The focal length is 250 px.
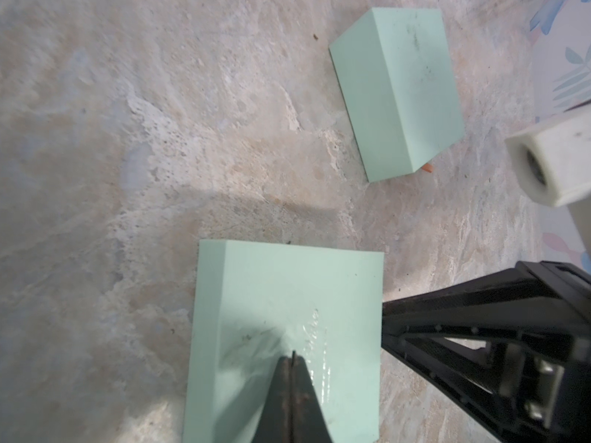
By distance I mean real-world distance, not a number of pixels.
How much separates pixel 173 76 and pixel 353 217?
129mm

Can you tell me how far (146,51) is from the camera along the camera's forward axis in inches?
4.16

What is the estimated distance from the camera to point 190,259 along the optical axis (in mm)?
111

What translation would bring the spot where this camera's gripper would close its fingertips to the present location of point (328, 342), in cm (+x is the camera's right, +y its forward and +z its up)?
(1.5, 1.0, 0.3)

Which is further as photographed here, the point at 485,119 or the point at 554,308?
the point at 485,119

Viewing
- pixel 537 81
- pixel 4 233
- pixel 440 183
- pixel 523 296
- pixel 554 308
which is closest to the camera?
pixel 4 233

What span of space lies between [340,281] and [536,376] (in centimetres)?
9.0

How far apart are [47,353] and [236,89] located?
0.127 meters

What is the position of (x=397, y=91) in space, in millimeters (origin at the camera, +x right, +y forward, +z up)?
(62, 152, 74)

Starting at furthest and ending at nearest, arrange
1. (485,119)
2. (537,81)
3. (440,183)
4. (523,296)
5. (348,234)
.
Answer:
(537,81)
(485,119)
(440,183)
(348,234)
(523,296)

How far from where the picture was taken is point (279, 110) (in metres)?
0.141

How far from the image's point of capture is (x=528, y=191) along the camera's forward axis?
11.2 centimetres

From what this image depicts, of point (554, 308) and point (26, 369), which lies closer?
point (26, 369)

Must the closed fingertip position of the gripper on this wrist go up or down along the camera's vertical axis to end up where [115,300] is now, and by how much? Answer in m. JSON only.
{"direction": "up", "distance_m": 0.023}

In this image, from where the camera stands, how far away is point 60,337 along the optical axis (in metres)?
0.086

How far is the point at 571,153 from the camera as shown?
91mm

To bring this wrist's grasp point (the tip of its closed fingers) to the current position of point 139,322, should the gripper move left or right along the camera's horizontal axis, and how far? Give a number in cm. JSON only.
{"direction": "left", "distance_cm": 6.2}

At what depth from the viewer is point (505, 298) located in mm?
127

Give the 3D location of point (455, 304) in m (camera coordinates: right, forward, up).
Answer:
(0.085, 0.133, -0.041)

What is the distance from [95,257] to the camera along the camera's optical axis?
9.2 centimetres

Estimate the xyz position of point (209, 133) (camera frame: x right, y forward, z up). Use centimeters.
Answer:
(-4.1, 11.9, 3.9)

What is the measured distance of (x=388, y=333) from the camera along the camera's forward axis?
0.136m

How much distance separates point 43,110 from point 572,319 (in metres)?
0.207

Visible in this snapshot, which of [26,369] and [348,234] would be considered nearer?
[26,369]

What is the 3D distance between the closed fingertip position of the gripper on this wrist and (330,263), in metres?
0.040

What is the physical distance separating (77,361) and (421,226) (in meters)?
0.245

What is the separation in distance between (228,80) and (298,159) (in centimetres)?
5.3
